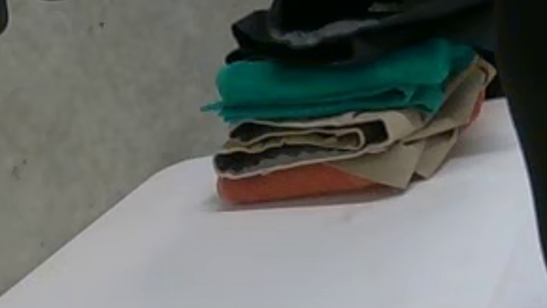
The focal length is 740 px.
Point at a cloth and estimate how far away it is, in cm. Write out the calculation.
Position in the image: (408, 80)
Endpoints: (218, 86), (452, 75)
Span in the image = √((452 − 218)² + (86 − 75)²) = 234 px
Physical span ≈ 20.0 cm
Distance from the camera = focal length × physical span ÷ span in the image = 740 × 20.0 ÷ 234 = 63.2 cm
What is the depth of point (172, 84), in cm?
107.9
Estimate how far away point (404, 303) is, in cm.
48.5
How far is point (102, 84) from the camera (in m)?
0.970
